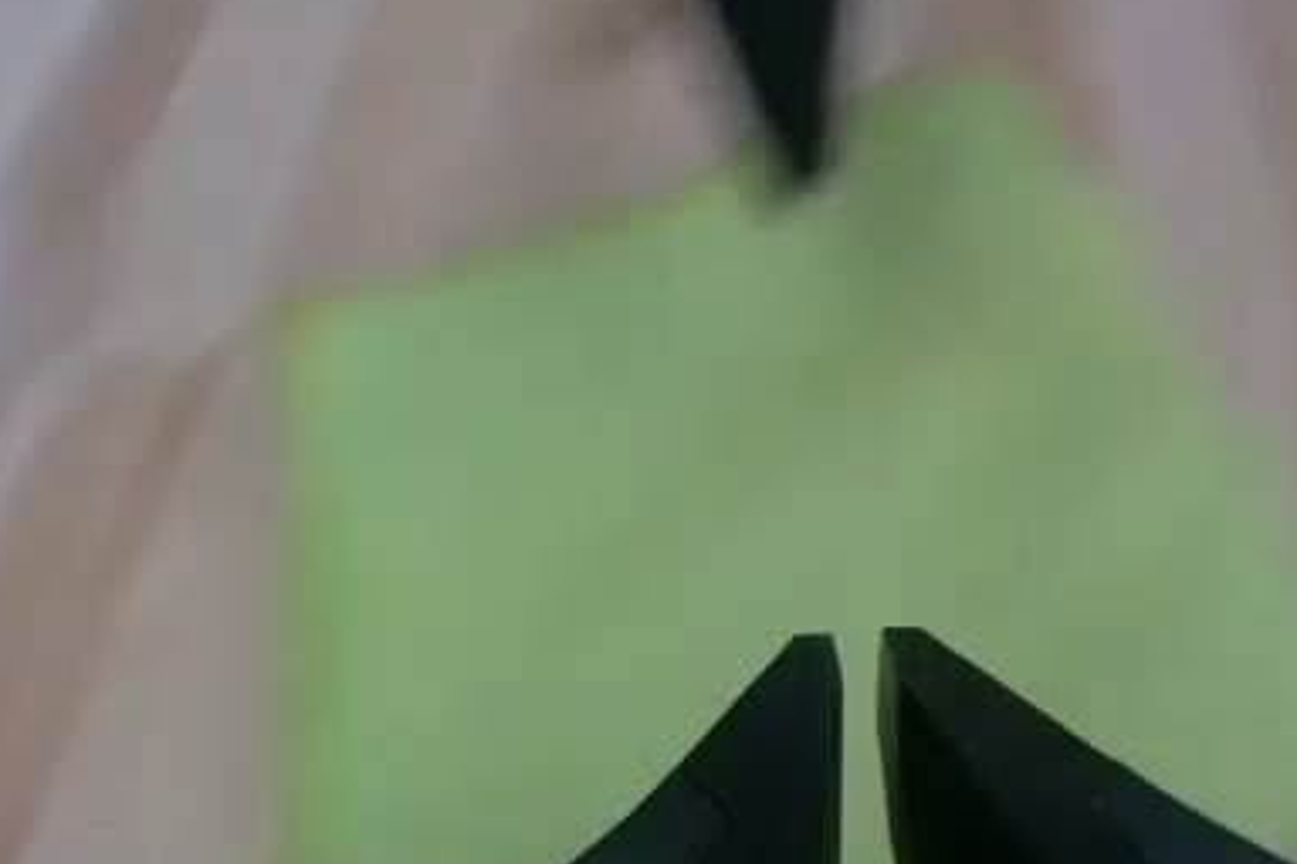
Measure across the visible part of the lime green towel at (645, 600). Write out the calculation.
Physical size ≈ 16.2 cm
Edge pixels: (291, 683), (1254, 458)
Size in the image = √((1254 − 291)² + (683 − 458)²) = 989 px
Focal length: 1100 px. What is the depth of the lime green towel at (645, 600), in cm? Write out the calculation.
Depth = focal length × physical size / size in the image = 1100 × 16.2 / 989 = 18.0 cm
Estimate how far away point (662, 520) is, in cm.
18.5
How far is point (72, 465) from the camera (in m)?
0.215
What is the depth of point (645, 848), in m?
0.063
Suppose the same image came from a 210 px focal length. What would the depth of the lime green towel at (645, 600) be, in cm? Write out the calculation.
Depth = focal length × physical size / size in the image = 210 × 16.2 / 989 = 3.4 cm
